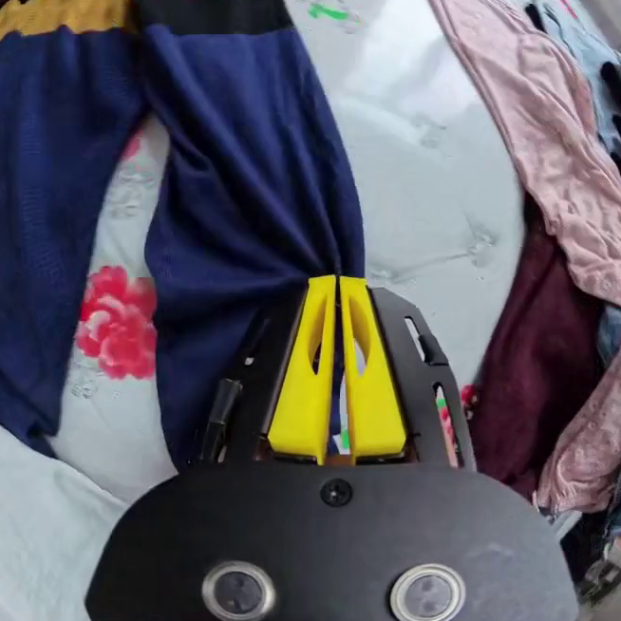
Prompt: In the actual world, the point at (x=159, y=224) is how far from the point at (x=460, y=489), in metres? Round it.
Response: I get 0.19 metres.

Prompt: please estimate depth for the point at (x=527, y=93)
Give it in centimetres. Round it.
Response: 18 centimetres from the camera.

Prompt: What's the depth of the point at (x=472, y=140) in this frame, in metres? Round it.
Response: 0.20 metres or so.

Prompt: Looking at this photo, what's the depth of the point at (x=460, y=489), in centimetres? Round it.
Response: Maybe 4 centimetres.

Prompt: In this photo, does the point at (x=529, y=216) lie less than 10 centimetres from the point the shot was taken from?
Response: No

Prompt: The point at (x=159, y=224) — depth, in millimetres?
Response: It's roughly 154 millimetres from the lens.

